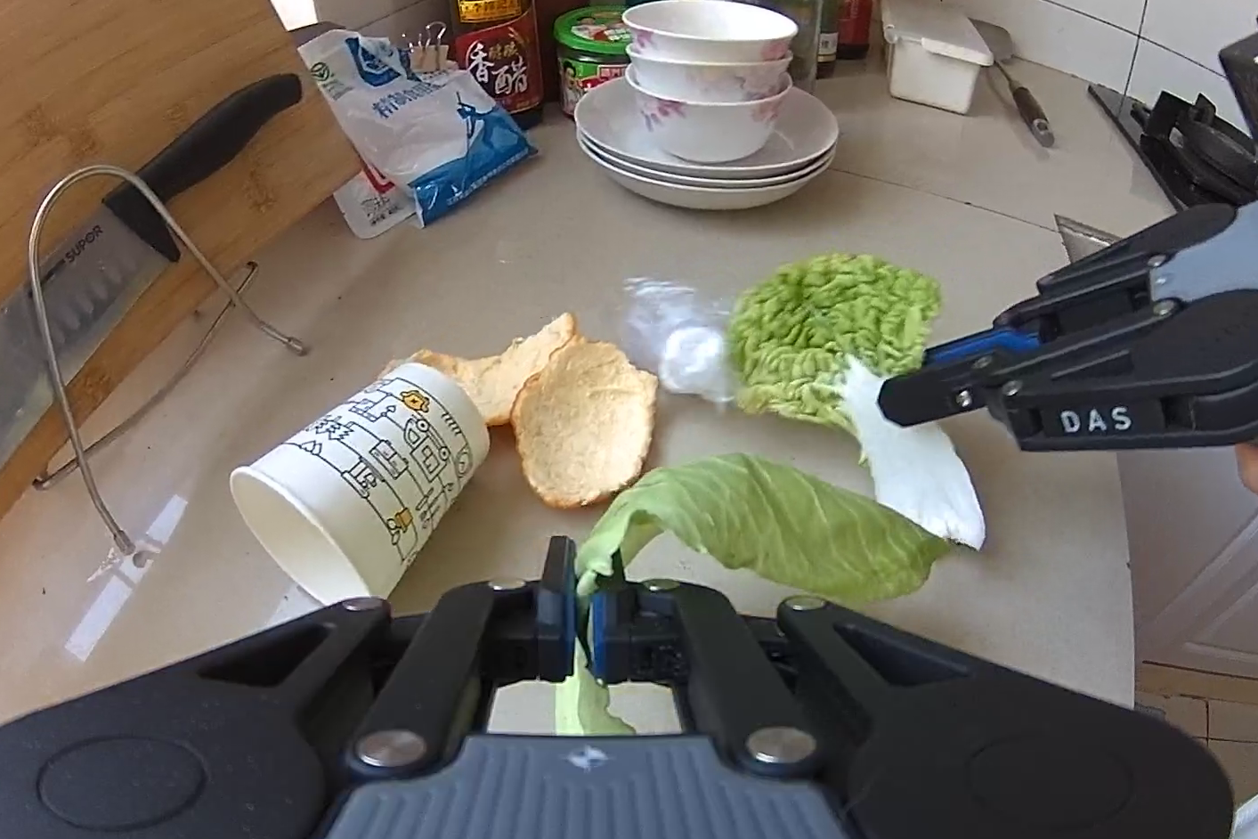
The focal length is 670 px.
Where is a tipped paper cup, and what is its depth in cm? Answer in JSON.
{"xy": [368, 479], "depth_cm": 20.9}
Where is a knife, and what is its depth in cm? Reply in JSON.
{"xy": [60, 297], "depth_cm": 22.2}
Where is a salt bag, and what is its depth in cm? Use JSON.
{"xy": [426, 127], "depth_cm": 40.9}
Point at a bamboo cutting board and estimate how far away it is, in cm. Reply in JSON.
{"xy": [60, 92], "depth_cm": 21.7}
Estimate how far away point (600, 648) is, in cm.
10.3
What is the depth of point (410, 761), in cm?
5.6
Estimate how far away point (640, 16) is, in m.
0.391
